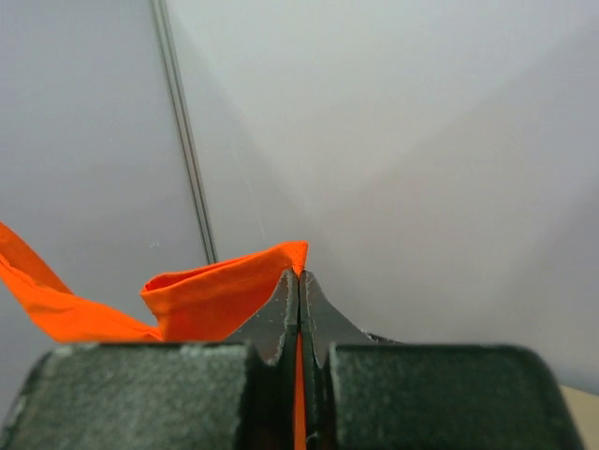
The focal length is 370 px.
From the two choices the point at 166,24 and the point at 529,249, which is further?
the point at 166,24

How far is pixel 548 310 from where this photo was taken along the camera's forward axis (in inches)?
29.35

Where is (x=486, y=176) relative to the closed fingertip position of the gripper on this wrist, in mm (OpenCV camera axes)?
(352, -119, 548)

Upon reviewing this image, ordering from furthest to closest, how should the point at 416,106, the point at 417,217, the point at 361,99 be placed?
1. the point at 417,217
2. the point at 361,99
3. the point at 416,106

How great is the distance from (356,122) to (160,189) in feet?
1.951

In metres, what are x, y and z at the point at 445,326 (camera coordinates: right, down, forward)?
(0.349, 0.239, 0.894)

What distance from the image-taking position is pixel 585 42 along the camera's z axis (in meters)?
0.544

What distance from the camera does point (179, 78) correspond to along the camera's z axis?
1.010 metres

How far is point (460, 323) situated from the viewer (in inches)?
34.14

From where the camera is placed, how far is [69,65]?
2.653 feet

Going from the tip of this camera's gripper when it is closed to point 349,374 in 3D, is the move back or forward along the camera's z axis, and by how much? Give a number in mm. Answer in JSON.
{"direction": "back", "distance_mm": 117}

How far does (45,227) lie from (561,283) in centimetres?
108.9

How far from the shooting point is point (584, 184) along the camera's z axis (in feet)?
2.035

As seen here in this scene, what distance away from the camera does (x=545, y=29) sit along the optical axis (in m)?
0.561

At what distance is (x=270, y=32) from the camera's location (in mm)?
799

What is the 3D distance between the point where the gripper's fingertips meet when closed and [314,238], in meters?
0.841

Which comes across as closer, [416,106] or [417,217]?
[416,106]

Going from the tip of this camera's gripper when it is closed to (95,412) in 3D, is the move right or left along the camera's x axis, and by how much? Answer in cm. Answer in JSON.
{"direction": "left", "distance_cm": 1.6}

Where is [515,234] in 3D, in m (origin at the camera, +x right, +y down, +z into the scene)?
(0.417, 0.011, 0.716)

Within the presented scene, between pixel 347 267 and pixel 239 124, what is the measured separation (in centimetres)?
47.1

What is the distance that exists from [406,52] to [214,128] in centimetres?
54.7

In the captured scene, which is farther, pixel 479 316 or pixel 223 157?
pixel 223 157

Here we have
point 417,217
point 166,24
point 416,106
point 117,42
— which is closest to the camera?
point 416,106

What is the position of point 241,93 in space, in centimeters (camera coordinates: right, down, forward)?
(-15.2, -33.6, 90.7)

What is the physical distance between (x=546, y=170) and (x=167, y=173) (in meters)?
0.923

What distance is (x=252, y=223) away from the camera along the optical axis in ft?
3.574

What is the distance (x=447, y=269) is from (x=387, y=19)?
0.530 metres
